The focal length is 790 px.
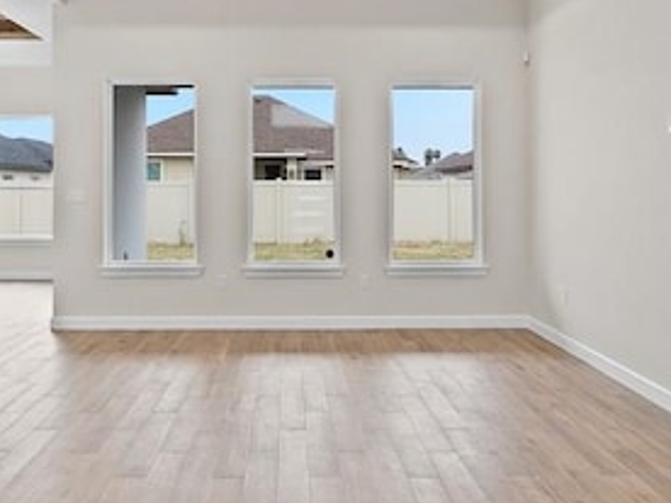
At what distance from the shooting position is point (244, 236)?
23.0ft

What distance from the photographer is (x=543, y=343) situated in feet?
21.3

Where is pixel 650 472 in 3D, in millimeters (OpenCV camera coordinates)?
(1369, 955, 3618)

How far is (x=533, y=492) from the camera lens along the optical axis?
3.37m

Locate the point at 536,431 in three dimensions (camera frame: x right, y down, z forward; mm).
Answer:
(1023, 911, 4212)

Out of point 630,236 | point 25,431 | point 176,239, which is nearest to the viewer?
point 25,431

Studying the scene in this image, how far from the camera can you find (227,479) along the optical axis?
3.45 meters

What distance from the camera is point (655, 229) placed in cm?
470

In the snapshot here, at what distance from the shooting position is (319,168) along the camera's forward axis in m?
7.18

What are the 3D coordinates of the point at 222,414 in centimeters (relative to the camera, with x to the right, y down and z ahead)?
(-63, 88, 443)

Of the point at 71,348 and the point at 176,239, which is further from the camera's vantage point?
the point at 176,239

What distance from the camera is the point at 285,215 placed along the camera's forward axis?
720 centimetres

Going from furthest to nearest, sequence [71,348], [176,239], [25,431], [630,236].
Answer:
[176,239] > [71,348] > [630,236] > [25,431]

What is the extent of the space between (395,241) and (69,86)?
3202 mm

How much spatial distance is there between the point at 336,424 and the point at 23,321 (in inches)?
173

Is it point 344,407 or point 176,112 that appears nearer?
point 344,407

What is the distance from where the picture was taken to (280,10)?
689 cm

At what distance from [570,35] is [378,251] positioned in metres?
2.42

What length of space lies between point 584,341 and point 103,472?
145 inches

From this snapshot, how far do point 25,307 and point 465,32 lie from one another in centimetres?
536

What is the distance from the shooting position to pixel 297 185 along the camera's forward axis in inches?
283

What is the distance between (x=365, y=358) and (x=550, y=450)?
2.17 meters
